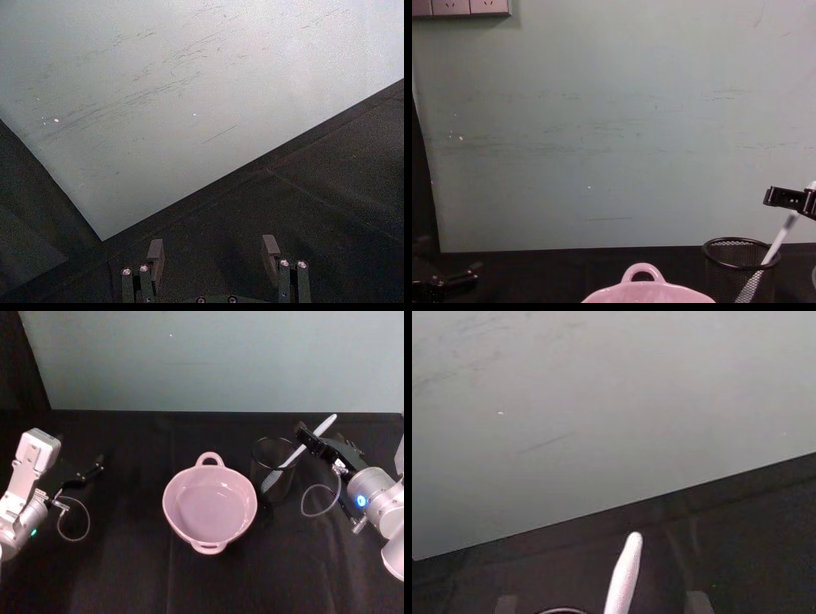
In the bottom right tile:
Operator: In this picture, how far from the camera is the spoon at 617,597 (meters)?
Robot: 0.173 meters.
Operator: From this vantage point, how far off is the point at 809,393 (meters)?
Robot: 0.721 meters.
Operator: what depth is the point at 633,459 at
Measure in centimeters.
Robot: 80.0 centimeters.
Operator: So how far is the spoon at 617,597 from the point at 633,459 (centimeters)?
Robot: 63.1 centimeters.
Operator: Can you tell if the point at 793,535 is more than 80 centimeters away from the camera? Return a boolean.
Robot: False
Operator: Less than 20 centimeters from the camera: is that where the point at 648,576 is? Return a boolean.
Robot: False
